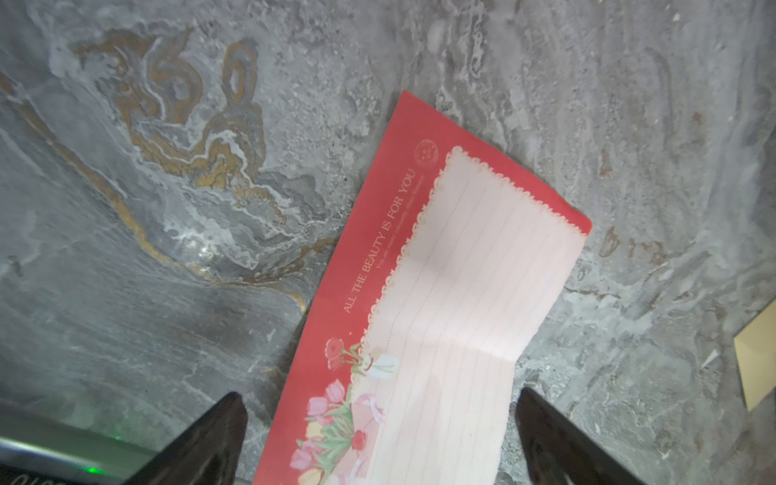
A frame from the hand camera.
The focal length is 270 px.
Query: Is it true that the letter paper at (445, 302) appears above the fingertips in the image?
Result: Yes.
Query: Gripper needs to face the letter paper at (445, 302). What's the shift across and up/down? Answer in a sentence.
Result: Depth aside, aligning with the letter paper at (445, 302) needs a move of 3.2 centimeters right and 0.5 centimeters up.
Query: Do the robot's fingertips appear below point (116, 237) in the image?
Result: Yes.
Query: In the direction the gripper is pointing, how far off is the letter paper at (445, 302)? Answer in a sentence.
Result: In the gripper's forward direction, the gap from the tips to the letter paper at (445, 302) measures 4.6 centimeters.
